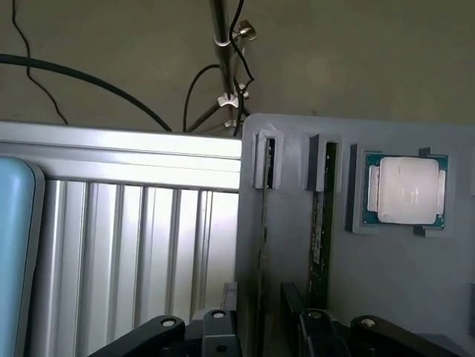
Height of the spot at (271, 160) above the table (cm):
2.9
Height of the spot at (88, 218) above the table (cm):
0.0
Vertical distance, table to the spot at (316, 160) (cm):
2.7
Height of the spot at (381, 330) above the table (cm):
11.7
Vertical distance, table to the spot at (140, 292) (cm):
0.0
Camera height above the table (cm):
20.5
